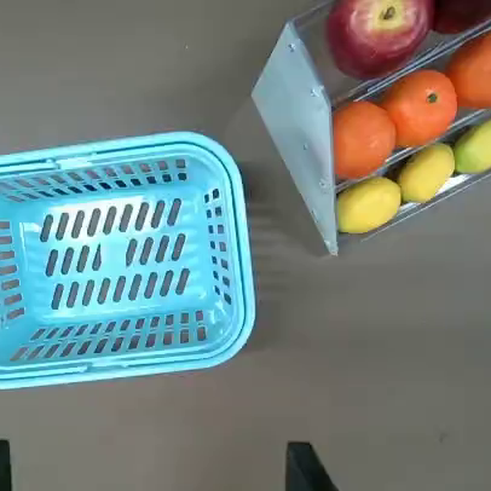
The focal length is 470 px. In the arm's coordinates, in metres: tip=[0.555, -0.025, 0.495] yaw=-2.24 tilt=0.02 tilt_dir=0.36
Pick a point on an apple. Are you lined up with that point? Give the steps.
Apple: at (460, 18)
Spot straight below the gripper: (181, 291)
Offset right in the picture ≈ 0.234 m
Offset up in the picture ≈ 0.246 m
Picture right, in the arm's axes = (cos(yaw), sin(yaw)) = (cos(-2.24), sin(-2.24)) = (-0.620, -0.784)
Picture up, in the arm's axes = (-sin(yaw), cos(yaw)) = (0.784, -0.620)
Move = offset right × picture right + offset up × picture up = 0.234 × (-0.620, -0.784) + 0.246 × (0.784, -0.620) = (0.048, -0.336) m
New position = tip + move = (0.555, -0.025) + (0.048, -0.336) = (0.603, -0.361) m
Length of the move = √(0.048² + (-0.336)²) = 0.339 m
Lined up (within 0.02 m)? 0.339 ≥ 0.02, so no
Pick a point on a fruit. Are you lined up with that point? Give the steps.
Fruit: at (374, 35)
Spot straight below the gripper: (181, 291)
Offset right in the picture ≈ 0.157 m
Offset up in the picture ≈ 0.226 m
Picture right, in the arm's axes = (cos(yaw), sin(yaw)) = (cos(-2.24), sin(-2.24)) = (-0.620, -0.784)
Picture up, in the arm's axes = (-sin(yaw), cos(yaw)) = (0.784, -0.620)
Move = offset right × picture right + offset up × picture up = 0.157 × (-0.620, -0.784) + 0.226 × (0.784, -0.620) = (0.080, -0.263) m
New position = tip + move = (0.555, -0.025) + (0.080, -0.263) = (0.635, -0.288) m
Length of the move = √(0.080² + (-0.263)²) = 0.275 m
Lined up (within 0.02 m)? 0.275 ≥ 0.02, so no
